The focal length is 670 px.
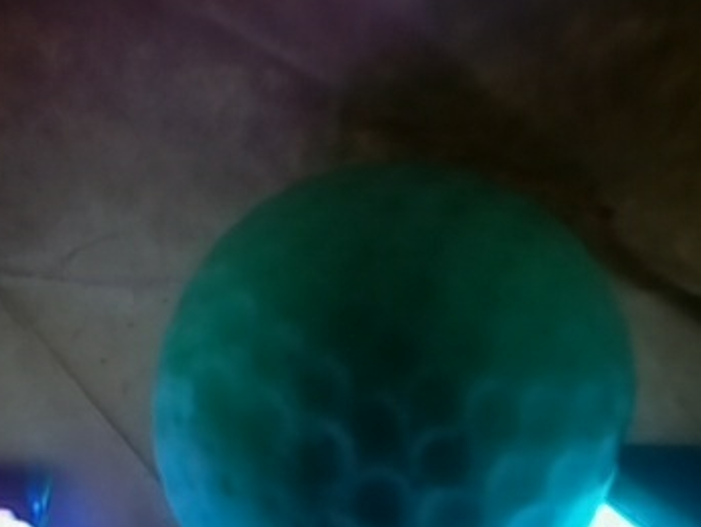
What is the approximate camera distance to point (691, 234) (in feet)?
0.234

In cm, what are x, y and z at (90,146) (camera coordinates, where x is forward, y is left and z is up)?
(6.7, 2.7, 1.2)

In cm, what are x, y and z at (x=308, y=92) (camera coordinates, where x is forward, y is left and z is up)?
(6.5, 0.4, 1.7)

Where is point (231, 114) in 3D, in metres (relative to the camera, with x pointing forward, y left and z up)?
(0.069, 0.012, 0.016)

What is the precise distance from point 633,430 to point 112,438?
56 mm

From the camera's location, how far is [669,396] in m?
0.078

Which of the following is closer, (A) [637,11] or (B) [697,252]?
(A) [637,11]

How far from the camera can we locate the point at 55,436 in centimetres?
6.4

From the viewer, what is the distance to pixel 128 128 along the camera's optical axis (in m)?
0.067

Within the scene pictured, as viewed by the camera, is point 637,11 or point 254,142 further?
point 254,142

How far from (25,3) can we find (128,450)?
0.044 m

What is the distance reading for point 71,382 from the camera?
0.217ft

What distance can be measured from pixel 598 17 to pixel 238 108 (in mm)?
35

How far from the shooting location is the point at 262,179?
7.3 cm

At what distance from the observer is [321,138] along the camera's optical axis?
0.071 metres

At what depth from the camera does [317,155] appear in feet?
0.237

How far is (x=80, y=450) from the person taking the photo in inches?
2.51

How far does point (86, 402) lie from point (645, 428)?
6.1cm
